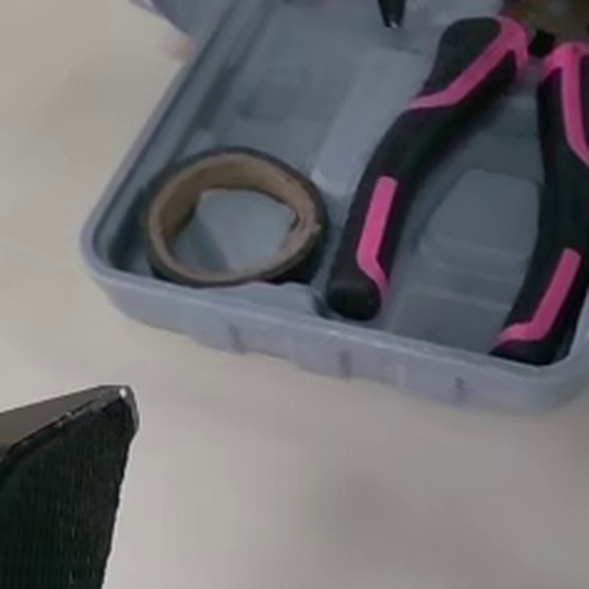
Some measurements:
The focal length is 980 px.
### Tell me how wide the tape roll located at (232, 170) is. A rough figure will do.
About 44 mm.

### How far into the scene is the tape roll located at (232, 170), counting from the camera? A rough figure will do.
About 243 mm.

